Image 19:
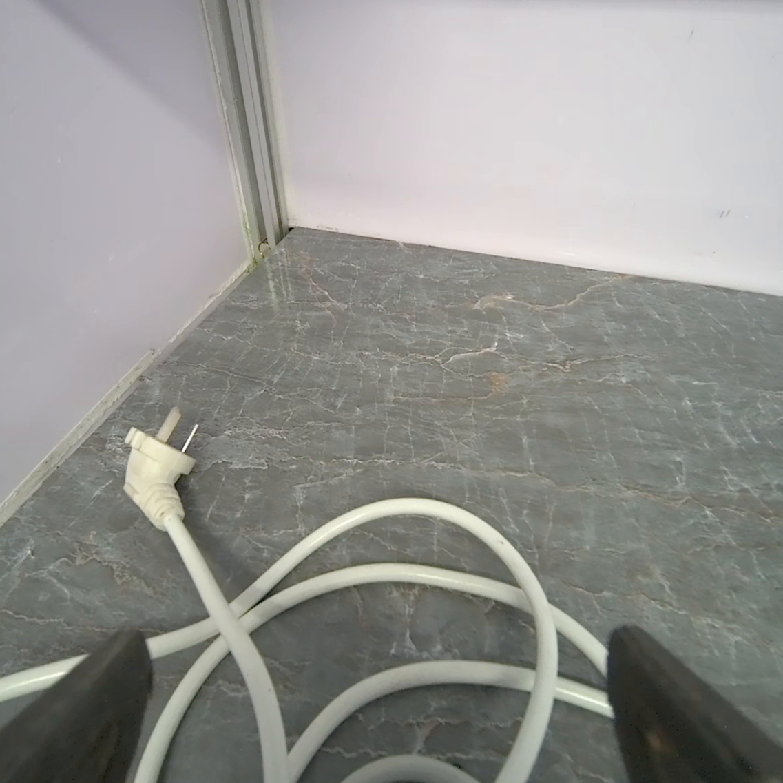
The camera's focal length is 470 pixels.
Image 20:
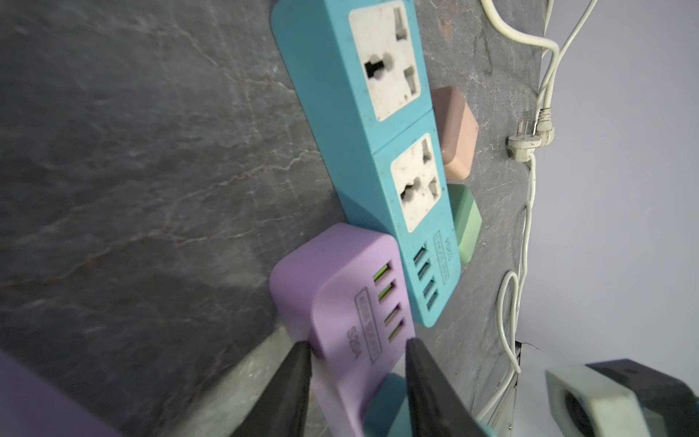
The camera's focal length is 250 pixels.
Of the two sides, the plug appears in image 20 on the right.
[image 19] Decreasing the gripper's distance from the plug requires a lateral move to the left.
